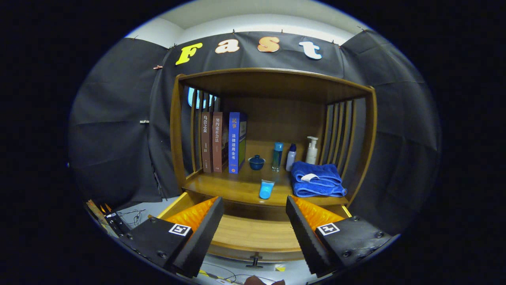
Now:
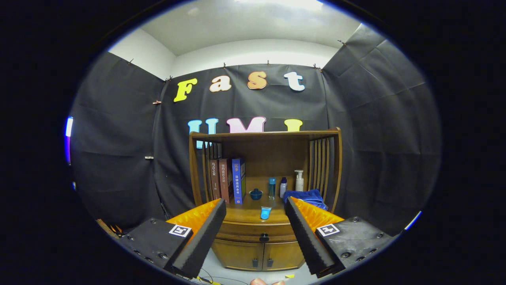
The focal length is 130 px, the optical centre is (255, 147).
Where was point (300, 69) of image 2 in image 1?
[316, 41]
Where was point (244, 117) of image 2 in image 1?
hidden
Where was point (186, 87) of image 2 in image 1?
[190, 51]
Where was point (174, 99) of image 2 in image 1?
[176, 63]
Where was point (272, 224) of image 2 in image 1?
[273, 206]
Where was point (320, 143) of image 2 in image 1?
[342, 107]
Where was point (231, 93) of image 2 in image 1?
[239, 54]
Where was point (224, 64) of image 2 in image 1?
[233, 30]
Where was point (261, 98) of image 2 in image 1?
[272, 60]
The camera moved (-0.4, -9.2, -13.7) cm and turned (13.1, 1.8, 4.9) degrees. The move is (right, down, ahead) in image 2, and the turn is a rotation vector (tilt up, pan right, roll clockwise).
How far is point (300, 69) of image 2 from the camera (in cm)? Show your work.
Same point in image 1: (316, 41)
Lens distortion: too large to triangulate
Estimated depth ≈ 117.3 cm
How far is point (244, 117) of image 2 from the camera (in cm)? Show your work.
Same point in image 1: hidden, so can't triangulate
Estimated depth ≈ 112.2 cm
